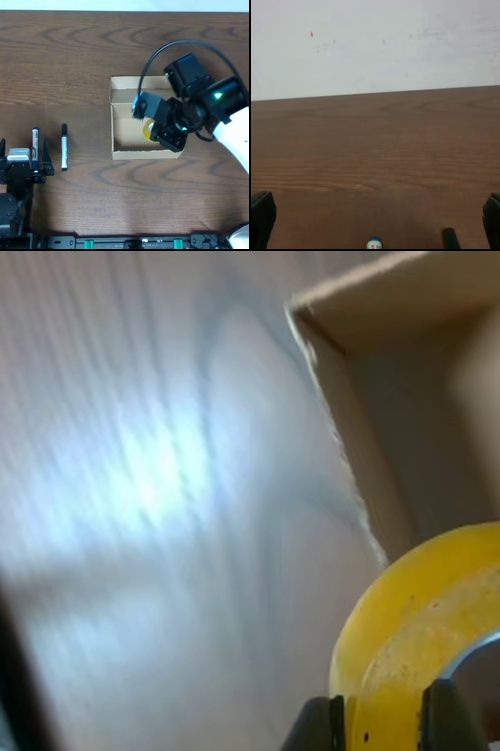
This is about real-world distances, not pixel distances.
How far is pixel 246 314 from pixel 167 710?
195 millimetres

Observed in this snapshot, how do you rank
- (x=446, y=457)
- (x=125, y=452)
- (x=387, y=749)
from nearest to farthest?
(x=387, y=749)
(x=446, y=457)
(x=125, y=452)

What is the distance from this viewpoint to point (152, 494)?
325 mm

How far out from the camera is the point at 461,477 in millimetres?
279

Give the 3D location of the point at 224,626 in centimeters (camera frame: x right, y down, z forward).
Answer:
(-1.0, 6.0, 31.8)

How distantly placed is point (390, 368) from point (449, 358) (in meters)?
0.03

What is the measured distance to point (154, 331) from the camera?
0.32 m

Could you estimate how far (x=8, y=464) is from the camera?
34.8 centimetres

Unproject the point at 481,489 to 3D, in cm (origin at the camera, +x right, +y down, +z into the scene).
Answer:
(10.3, -0.5, 27.7)

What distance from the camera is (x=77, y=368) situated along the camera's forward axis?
1.095 feet

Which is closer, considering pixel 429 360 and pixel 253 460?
pixel 429 360

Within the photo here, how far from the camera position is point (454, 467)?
28.0 cm

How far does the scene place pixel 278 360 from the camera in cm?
30.3

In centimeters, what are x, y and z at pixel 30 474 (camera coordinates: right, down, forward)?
(-10.5, -1.3, 34.5)

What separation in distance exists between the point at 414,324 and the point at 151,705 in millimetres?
221

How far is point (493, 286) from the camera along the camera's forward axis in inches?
9.76

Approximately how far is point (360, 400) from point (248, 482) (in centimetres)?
6.5

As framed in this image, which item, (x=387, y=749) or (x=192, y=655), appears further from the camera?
(x=192, y=655)

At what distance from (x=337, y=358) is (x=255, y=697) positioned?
0.541 ft

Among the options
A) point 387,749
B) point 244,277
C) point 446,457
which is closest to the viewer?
point 387,749

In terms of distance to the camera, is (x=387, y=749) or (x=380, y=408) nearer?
(x=387, y=749)

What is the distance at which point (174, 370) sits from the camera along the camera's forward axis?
319mm

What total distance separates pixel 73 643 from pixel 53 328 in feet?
0.51
